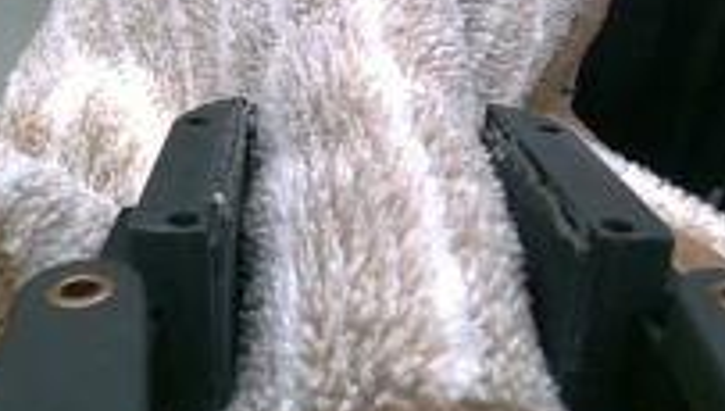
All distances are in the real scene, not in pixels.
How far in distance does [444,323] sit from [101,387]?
0.036m

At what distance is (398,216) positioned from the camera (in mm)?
90

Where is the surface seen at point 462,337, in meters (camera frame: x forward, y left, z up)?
(0.081, -0.010, -0.013)

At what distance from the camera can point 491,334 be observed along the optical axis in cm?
8.3

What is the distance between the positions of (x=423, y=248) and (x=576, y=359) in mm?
19

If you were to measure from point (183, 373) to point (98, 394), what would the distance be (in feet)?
0.060

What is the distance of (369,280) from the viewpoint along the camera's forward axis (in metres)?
0.085

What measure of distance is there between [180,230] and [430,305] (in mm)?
27

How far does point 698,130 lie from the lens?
203.5cm

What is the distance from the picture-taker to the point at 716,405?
2.53 inches

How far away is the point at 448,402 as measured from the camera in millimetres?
77

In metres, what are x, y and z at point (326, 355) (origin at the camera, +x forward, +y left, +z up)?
(0.081, 0.004, -0.015)

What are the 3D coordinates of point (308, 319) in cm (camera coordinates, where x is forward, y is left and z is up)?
(8.3, 0.6, -1.2)

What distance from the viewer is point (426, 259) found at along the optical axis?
0.285 ft

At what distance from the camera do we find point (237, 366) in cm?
8.2

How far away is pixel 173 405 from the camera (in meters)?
0.078

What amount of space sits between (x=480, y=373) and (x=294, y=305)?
0.021 metres
